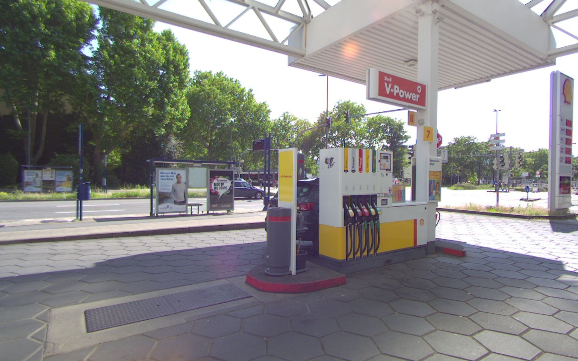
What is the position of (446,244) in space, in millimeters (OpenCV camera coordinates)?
(3261, 1270, 6853)

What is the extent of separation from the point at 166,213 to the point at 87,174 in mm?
34621

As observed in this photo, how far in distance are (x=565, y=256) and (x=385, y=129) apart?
6442 cm

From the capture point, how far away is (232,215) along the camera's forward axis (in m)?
13.4

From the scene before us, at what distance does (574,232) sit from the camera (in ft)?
30.9

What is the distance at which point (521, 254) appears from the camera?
661cm

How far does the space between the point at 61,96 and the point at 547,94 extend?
156 feet

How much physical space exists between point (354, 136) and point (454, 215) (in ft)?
189

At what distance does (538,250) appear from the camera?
697cm

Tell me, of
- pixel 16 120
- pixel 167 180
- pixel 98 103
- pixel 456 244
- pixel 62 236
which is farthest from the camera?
pixel 16 120

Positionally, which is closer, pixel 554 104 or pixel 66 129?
pixel 554 104

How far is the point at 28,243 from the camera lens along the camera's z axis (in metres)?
6.91

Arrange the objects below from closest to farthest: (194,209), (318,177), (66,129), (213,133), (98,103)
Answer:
(318,177)
(194,209)
(98,103)
(66,129)
(213,133)

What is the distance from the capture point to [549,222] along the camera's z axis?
1146 cm

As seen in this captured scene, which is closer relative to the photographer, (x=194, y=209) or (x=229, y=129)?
(x=194, y=209)

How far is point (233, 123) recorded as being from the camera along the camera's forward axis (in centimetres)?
5467

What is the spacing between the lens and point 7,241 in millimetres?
7021

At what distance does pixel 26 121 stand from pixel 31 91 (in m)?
9.29

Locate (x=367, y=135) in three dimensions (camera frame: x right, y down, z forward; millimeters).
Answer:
(17048, -9521, 71680)

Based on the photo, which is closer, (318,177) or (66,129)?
(318,177)

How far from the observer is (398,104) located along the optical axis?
6.44 m

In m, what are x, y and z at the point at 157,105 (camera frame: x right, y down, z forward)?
(-15.30, -8.42, 37.51)

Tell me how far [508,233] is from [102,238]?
34.7 feet
